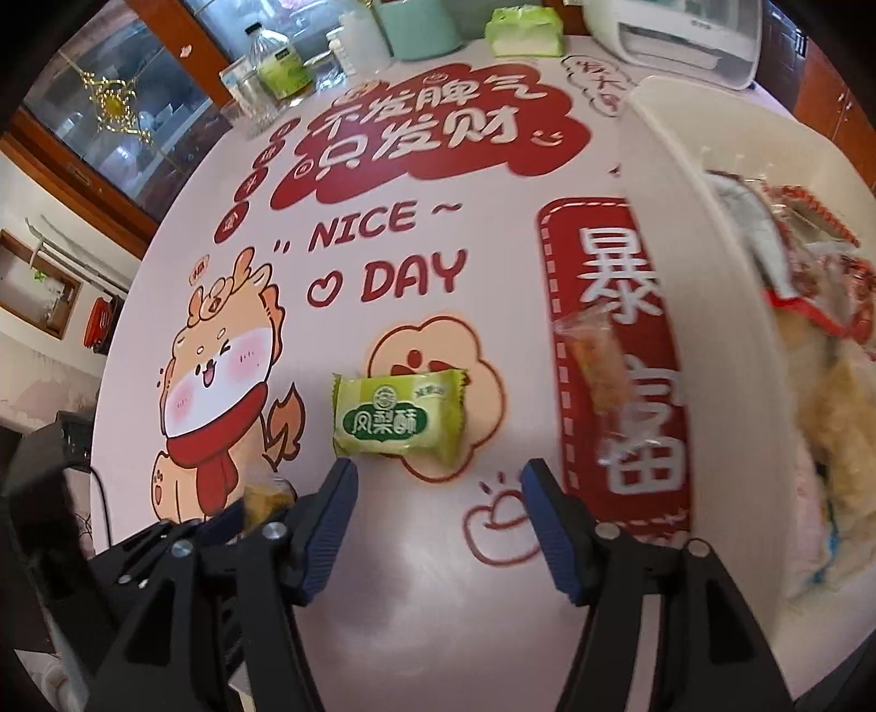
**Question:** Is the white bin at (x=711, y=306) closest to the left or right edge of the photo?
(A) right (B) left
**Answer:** A

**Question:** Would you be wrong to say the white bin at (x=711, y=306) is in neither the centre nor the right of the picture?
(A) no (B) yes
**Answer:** B

